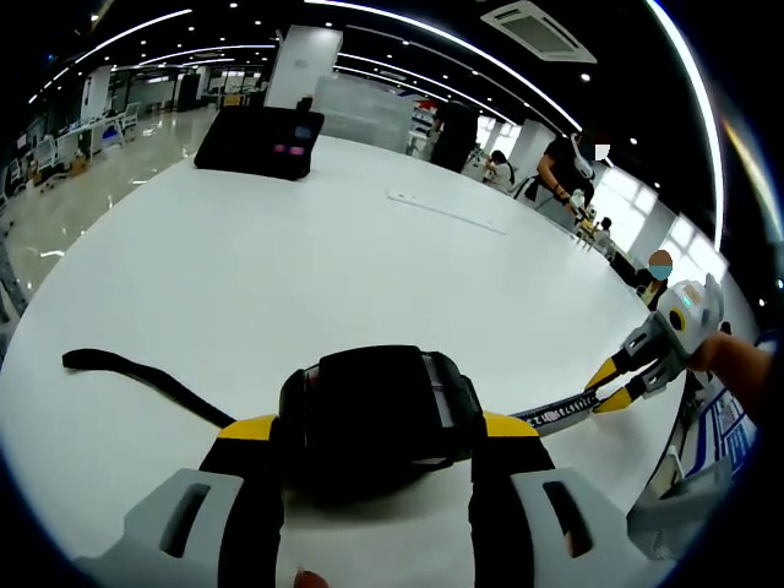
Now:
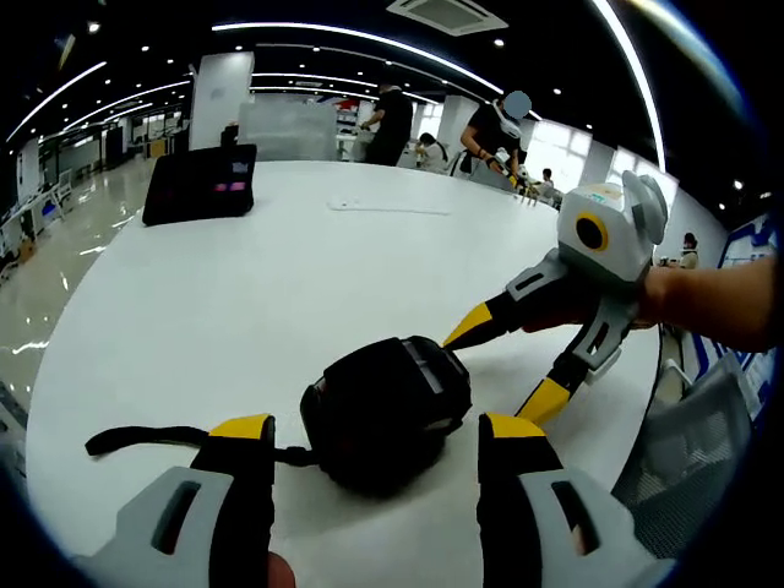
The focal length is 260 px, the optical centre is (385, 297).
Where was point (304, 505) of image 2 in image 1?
hidden
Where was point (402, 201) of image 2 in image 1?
[460, 209]
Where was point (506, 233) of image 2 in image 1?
[556, 269]
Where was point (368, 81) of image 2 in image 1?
[451, 86]
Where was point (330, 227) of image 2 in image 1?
[380, 214]
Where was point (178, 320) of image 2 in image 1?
[196, 265]
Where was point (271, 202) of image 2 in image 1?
[328, 175]
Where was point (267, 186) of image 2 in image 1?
[328, 160]
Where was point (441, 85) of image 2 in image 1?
[522, 107]
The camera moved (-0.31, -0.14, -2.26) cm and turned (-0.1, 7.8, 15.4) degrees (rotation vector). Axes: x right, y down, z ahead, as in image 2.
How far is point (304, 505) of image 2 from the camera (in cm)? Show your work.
Match in image 1: hidden, so can't triangulate
Depth ~ 11.0 cm
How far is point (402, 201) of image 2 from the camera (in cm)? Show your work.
Match in image 1: (460, 209)
Lens distortion: small
Without the rotation = (460, 209) rotated by (0.1, -7.8, -15.4) degrees = (398, 199)
Parallax in x = 398 - 402 = -4 px, too small to triangulate
Depth ~ 61.9 cm
